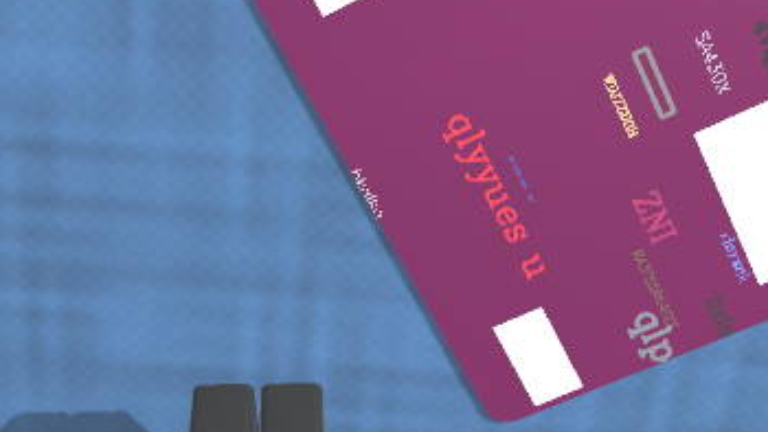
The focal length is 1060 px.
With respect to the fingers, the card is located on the right.
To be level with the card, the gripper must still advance 3.1 cm.
